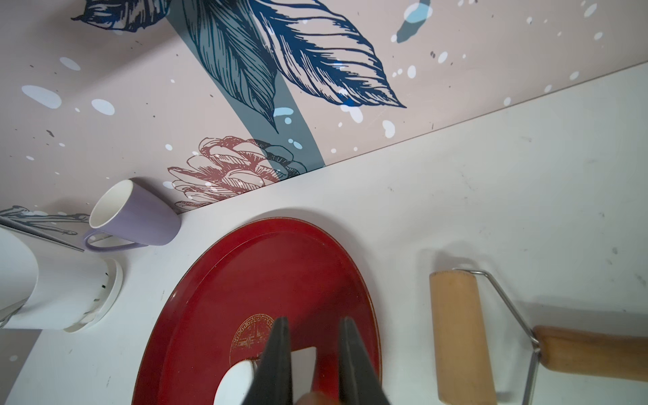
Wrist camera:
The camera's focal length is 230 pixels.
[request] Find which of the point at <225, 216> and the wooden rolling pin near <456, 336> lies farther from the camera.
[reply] The point at <225, 216>
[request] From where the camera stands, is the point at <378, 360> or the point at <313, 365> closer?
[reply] The point at <313, 365>
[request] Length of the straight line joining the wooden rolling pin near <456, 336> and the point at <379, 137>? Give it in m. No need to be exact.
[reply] 0.26m
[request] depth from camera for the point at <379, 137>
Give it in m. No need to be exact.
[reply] 0.36m
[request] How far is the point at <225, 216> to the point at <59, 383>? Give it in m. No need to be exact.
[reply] 0.34m
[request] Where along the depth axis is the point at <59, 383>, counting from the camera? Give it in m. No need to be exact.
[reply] 0.35m
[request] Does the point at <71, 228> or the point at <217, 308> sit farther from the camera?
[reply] The point at <71, 228>
